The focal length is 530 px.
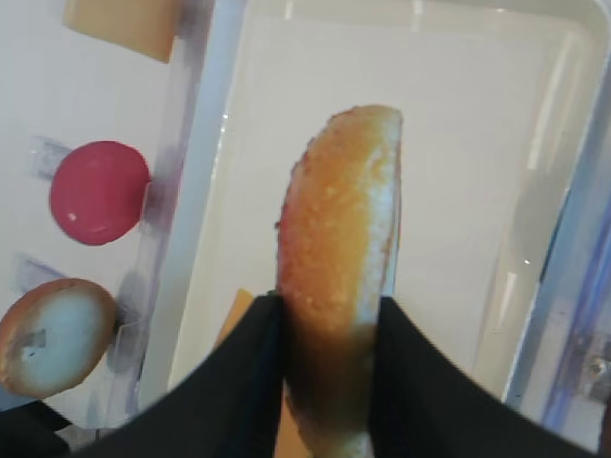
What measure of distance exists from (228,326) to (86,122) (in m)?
0.252

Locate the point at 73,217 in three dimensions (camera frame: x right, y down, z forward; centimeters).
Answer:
(-16.4, -0.8, 38.3)

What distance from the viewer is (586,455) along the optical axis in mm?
60

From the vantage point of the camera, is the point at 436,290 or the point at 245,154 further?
the point at 245,154

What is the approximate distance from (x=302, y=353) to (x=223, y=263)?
0.304 m

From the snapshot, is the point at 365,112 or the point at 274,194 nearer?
the point at 365,112

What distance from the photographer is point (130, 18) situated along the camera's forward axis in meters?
0.370

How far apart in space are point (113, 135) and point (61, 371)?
0.641 ft

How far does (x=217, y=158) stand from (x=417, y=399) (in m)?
0.345

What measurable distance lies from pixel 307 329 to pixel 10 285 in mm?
523

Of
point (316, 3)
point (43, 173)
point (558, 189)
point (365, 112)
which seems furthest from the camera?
point (43, 173)

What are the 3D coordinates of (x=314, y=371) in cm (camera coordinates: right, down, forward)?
(0.2, 2.9, 10.7)

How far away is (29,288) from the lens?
1.718ft

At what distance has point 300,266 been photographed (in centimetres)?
10.6

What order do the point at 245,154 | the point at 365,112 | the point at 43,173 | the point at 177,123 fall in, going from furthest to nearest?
the point at 43,173
the point at 177,123
the point at 245,154
the point at 365,112

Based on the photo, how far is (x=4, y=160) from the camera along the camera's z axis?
53.2 cm

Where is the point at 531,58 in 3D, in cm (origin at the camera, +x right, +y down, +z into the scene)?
(12.8, -9.7, 29.6)

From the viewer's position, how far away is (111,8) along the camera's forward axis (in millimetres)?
356

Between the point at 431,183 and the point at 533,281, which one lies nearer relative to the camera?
the point at 533,281

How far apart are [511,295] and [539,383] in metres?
0.052

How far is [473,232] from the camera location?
315mm

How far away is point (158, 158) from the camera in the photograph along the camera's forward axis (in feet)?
1.413

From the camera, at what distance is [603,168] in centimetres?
28.2
